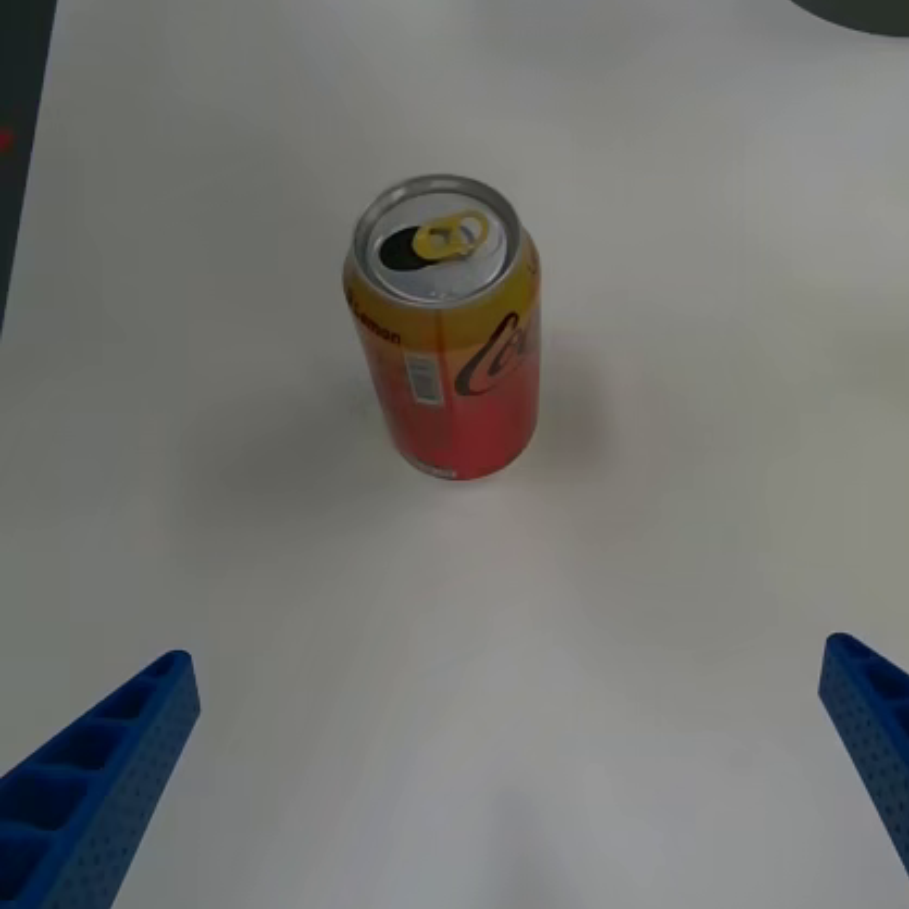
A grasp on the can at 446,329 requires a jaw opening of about 2.5in.
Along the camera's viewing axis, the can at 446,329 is 10.6in out.
